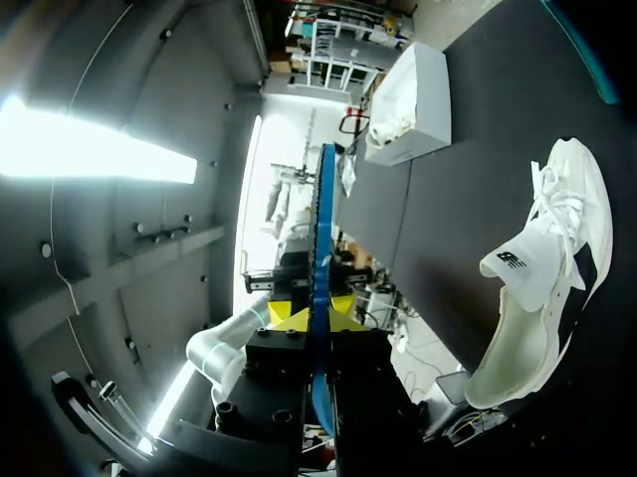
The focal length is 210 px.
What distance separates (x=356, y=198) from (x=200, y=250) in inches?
166.99

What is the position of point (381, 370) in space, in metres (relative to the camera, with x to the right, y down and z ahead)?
(0.024, 0.054, 0.068)

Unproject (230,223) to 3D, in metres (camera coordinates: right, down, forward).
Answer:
(-2.126, -0.270, 4.699)

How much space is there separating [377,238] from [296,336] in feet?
2.468

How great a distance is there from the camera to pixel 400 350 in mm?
1644

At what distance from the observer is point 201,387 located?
2.553 metres

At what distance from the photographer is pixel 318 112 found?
178.46 inches

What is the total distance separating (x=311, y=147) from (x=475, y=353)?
4.263 meters

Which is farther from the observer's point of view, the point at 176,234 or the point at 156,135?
the point at 176,234

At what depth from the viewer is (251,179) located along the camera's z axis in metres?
4.732

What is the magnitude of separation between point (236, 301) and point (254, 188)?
2.906 m

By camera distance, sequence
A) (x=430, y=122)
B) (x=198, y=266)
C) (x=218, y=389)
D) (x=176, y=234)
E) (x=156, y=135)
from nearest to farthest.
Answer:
(x=430, y=122), (x=218, y=389), (x=156, y=135), (x=176, y=234), (x=198, y=266)

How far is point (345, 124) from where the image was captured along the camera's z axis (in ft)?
15.476

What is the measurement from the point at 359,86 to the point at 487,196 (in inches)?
213.58

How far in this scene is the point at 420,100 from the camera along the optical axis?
1.137ft

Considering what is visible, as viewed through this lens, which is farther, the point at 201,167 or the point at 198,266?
the point at 198,266

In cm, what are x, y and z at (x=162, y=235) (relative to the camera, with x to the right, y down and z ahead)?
(-254.5, 0.9, 272.9)

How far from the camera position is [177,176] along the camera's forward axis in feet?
5.955

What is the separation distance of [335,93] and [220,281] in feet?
18.094

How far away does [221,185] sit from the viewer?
4536mm

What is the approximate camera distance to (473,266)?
287 mm

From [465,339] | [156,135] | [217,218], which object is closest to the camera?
[465,339]

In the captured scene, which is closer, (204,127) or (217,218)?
(204,127)
